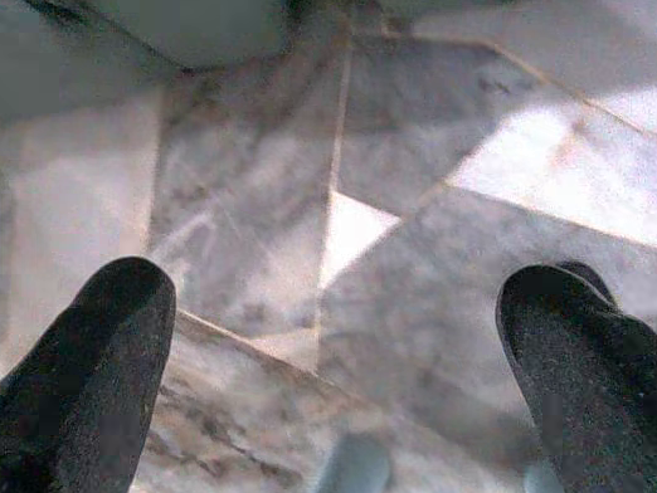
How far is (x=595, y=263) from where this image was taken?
1.990ft

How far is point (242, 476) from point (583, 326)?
778 millimetres

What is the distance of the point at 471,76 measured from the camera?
0.65 m

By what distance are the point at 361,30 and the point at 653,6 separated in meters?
0.34

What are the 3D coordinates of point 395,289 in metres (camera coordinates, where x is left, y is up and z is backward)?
(-0.087, -0.058, -0.684)

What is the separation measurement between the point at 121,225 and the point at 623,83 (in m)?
0.74

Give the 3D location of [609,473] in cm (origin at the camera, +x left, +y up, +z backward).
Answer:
(-3.8, -3.1, -7.1)

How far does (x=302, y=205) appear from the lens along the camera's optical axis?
730mm

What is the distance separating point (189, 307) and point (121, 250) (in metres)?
0.16

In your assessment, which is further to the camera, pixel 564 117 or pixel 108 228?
pixel 108 228

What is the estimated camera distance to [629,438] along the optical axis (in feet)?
0.22

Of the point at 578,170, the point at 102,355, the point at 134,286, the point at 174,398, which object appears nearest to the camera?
the point at 102,355

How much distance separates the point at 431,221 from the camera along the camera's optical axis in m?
0.67

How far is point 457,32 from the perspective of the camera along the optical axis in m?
0.66

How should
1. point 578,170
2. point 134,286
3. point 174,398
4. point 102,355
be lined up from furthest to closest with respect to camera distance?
point 174,398 > point 578,170 > point 134,286 > point 102,355

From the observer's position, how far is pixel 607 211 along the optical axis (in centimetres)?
60.4

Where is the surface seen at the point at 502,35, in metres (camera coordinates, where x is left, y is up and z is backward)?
(-0.212, 0.257, -0.641)

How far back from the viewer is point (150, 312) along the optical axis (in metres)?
0.09

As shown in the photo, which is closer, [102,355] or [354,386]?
[102,355]

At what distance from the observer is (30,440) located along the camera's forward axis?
0.06 metres

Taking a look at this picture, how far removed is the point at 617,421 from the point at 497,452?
64.0 cm

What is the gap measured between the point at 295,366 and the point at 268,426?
0.335 feet

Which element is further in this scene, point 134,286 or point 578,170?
point 578,170
